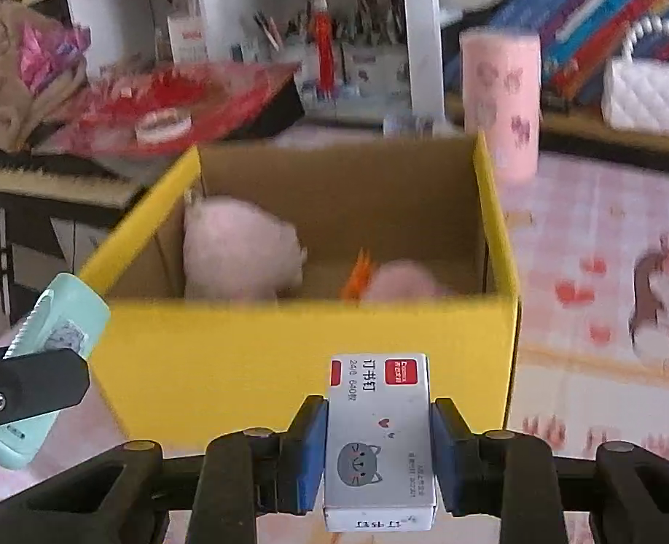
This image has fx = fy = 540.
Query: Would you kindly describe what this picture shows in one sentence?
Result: A gripper holds a small white box with a cat drawing in front of a large open yellow box containing pink soft toys, on a pink patterned surface.
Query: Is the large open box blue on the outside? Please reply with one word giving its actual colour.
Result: Yellow
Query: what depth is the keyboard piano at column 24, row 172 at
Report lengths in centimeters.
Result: 80.7 centimetres.
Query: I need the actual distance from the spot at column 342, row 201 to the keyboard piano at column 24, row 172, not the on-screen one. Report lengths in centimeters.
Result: 65.3 centimetres.
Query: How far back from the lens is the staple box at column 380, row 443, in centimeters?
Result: 12.2 centimetres.
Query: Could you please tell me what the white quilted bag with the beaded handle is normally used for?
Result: It is normally used for carrying small personal belongings.
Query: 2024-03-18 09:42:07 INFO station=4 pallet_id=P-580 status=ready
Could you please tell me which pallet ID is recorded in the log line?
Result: Pallet ID P-580
